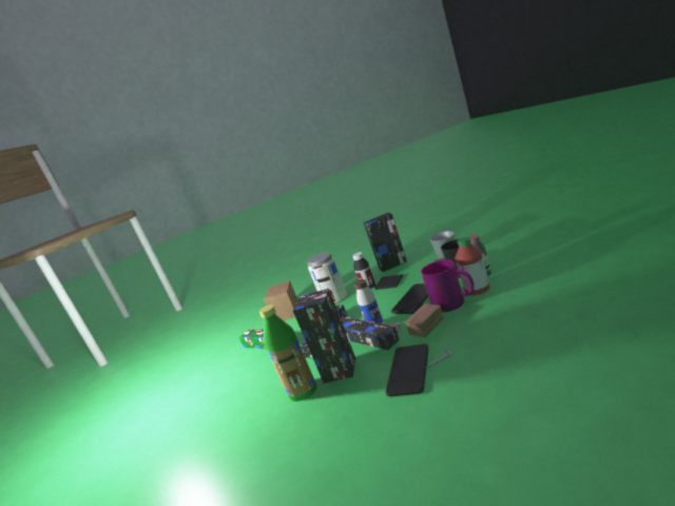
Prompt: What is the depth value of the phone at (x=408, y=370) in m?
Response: About 0.822 metres

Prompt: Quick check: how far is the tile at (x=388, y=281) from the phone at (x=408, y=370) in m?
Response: About 0.466 metres

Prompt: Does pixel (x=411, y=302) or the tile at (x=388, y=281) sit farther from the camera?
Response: The tile at (x=388, y=281)

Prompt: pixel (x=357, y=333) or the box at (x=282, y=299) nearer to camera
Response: Pixel (x=357, y=333)

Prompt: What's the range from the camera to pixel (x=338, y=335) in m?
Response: About 0.858 metres

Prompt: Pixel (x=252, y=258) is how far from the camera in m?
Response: About 2.197 metres

